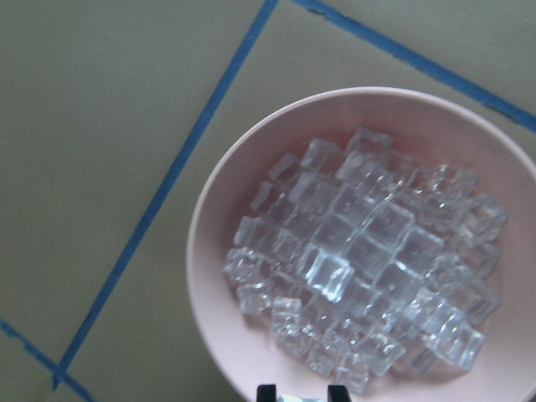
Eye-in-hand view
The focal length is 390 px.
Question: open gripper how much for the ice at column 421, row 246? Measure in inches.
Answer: 0.8 inches

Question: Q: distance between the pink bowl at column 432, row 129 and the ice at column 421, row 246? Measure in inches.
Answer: 2.9 inches

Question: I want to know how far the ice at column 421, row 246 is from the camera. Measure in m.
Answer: 0.243 metres

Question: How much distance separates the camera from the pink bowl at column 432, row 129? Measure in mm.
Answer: 225 millimetres

